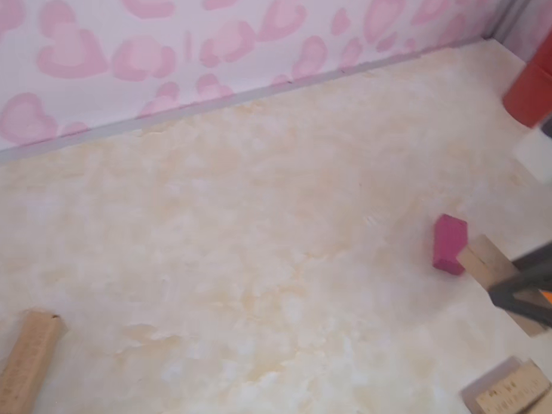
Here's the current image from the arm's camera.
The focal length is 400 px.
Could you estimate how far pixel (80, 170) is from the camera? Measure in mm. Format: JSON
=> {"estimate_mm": 410}
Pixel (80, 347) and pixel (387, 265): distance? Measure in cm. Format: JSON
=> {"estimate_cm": 29.3}
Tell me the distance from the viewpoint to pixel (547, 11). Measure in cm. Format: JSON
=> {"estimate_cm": 71.8}
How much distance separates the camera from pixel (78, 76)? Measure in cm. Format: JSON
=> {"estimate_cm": 42.9}
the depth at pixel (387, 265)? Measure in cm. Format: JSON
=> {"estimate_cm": 41.0}
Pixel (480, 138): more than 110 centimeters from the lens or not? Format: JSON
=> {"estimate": false}
